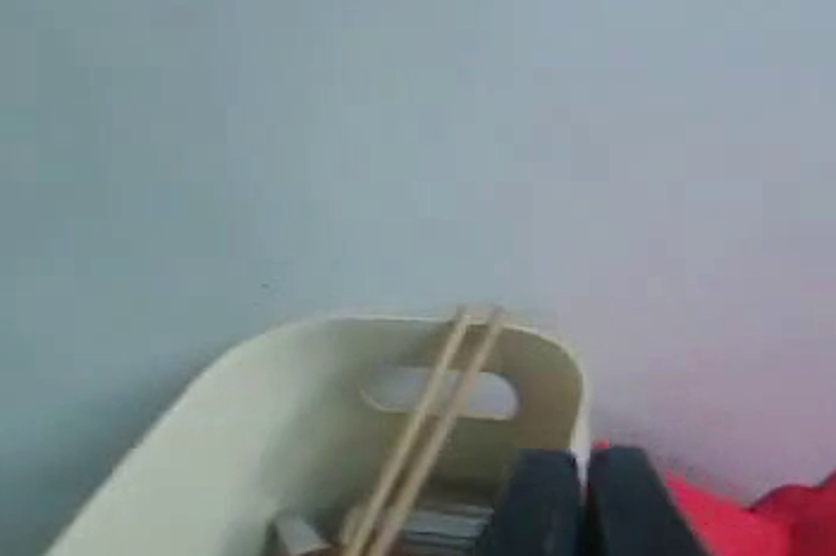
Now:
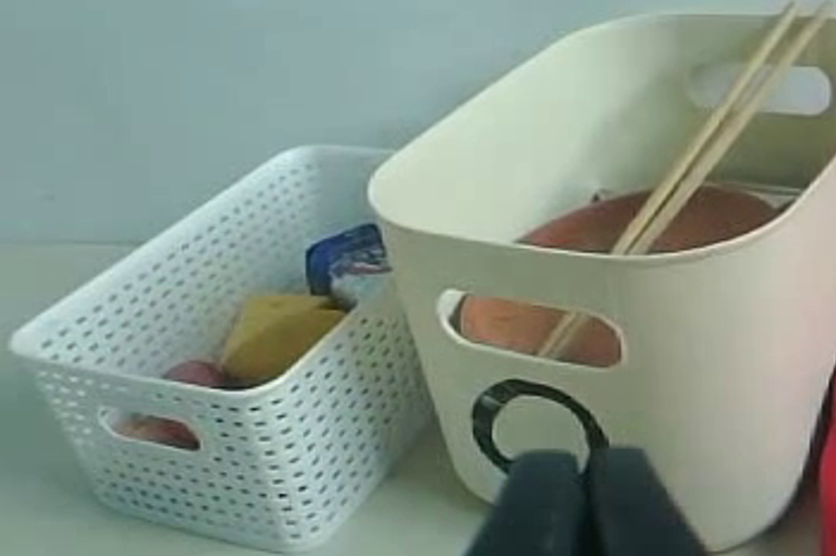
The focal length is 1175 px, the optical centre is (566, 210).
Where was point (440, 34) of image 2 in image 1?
[74, 350]
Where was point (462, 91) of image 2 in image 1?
[110, 405]
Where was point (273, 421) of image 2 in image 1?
out of view
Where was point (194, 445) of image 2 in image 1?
out of view
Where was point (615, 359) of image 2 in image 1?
out of view
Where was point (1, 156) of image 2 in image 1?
out of view
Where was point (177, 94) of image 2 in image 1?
out of view
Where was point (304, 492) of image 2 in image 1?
out of view
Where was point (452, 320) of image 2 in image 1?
out of view
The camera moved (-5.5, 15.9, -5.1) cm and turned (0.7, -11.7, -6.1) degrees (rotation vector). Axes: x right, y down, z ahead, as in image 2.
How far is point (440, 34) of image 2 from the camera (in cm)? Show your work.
In image 1: (74, 350)
Lens distortion: small
With the camera's turn undone = (74, 350) rotated by (-0.7, 11.7, 6.1) degrees = (325, 318)
Parallax in y = 318 - 34 = 284 px
Pixels from centre = 318 - 210 = 108 px
Depth = (focal length * move down - pixels from centre * move ahead) / parallax = (1175 * 15.9 - 108 * (-5.1)) / 284 = (18682.5 - (-550.8)) / 284 = 19233.3 / 284 = 67.7 cm
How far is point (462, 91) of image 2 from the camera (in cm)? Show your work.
In image 1: (110, 405)
Lens distortion: small
With the camera's turn undone = (110, 405) rotated by (-0.7, 11.7, 6.1) degrees = (351, 374)
Parallax in y = 374 - 91 = 283 px
Pixels from centre = 374 - 210 = 164 px
Depth = (focal length * move down - pixels from centre * move ahead) / parallax = (1175 * 15.9 - 164 * (-5.1)) / 283 = (18682.5 - (-836.4)) / 283 = 19518.9 / 283 = 69.0 cm
